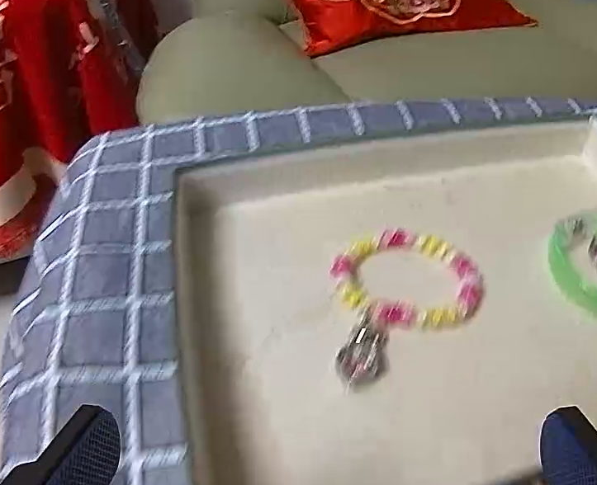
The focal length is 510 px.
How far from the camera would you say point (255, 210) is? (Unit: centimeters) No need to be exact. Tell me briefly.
Looks like 30 centimetres.
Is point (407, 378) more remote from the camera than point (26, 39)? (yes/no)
No.
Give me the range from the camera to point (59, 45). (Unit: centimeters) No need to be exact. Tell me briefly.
Estimated at 65 centimetres.
